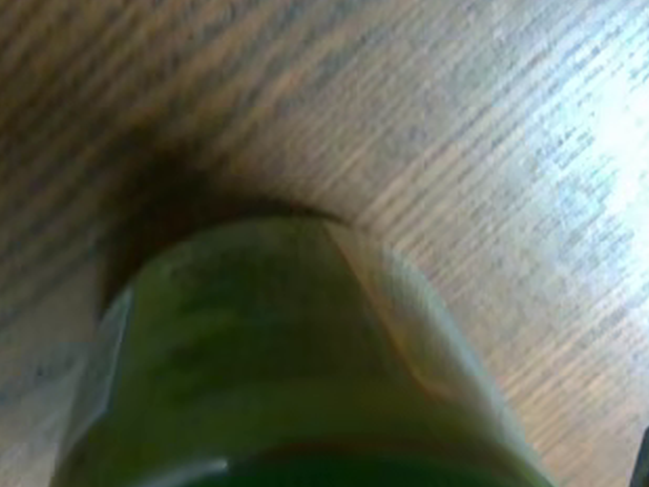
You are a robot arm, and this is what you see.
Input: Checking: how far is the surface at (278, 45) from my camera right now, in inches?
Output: 4.2 inches
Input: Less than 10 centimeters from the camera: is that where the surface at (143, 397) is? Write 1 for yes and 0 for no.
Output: 1
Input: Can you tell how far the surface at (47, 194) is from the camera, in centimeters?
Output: 11.1 centimeters
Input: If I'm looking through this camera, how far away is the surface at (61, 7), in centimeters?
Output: 9.9 centimeters
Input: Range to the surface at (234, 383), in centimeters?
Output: 7.1 centimeters
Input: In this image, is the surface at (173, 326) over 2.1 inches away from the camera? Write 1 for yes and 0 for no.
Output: 1
